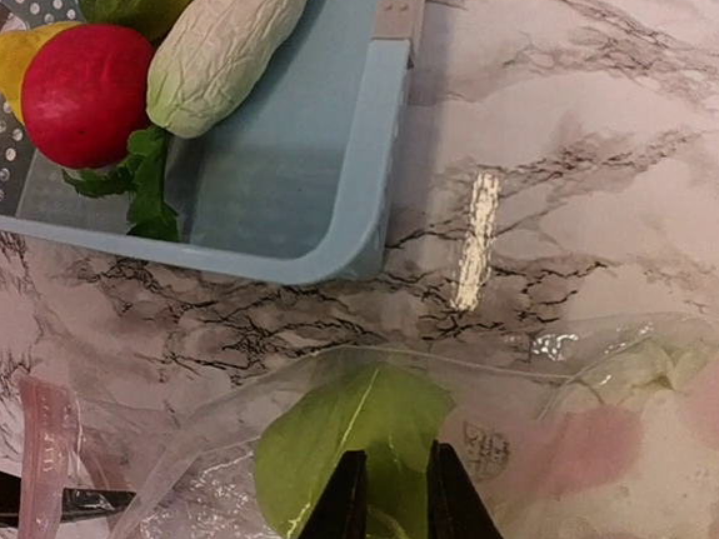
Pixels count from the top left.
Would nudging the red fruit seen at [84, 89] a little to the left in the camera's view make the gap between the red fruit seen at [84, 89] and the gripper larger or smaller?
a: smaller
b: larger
b
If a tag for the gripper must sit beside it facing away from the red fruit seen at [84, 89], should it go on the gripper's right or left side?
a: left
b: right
b
